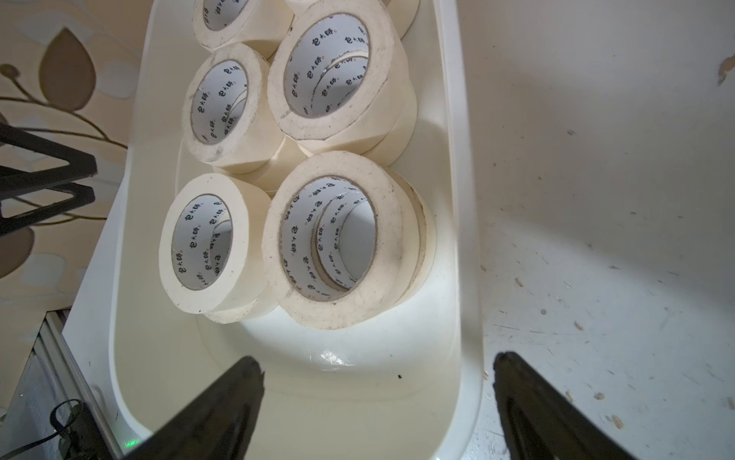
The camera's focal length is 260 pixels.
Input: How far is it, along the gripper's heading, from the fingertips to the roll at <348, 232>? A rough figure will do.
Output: Measured along the approach axis, the fingertips are short of the roll at <348, 232> by 15 centimetres.
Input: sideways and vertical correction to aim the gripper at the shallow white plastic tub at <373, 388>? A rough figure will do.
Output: In the wrist camera view, aligning the jaws with the shallow white plastic tub at <373, 388> takes a move of 0 centimetres to the left and 13 centimetres down.
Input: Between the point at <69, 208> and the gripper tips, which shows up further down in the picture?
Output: In the picture, the gripper tips appear further down.
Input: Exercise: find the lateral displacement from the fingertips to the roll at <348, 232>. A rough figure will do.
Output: The lateral move that lines the hand up with the roll at <348, 232> is 3 centimetres to the left.
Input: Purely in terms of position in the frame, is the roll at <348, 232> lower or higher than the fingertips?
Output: The roll at <348, 232> is higher in the frame.
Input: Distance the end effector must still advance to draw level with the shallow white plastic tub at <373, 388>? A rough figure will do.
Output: For the fingertips to be even with the shallow white plastic tub at <373, 388>, the arm must advance 8 centimetres.
